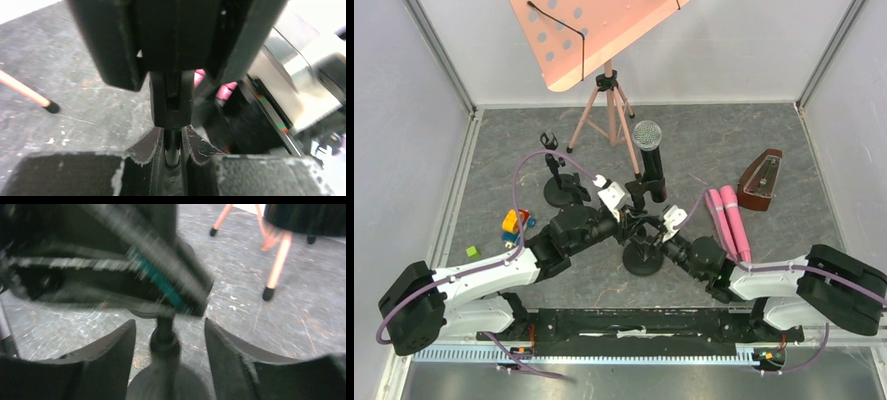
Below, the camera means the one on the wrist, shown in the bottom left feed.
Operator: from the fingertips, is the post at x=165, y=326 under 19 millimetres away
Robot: nope
